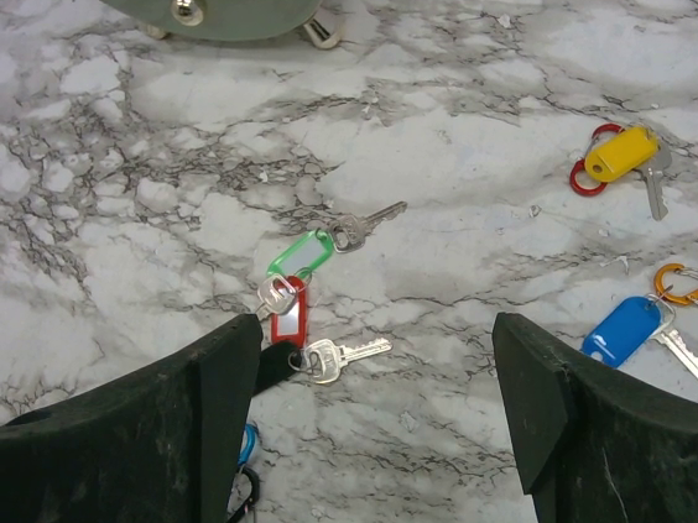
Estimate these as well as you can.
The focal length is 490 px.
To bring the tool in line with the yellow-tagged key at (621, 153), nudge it right.
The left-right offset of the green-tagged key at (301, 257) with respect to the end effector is 54mm to the left.
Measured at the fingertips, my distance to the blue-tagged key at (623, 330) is 170mm.
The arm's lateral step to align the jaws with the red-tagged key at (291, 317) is 57mm to the left.
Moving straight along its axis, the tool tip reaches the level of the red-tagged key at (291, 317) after 85mm.
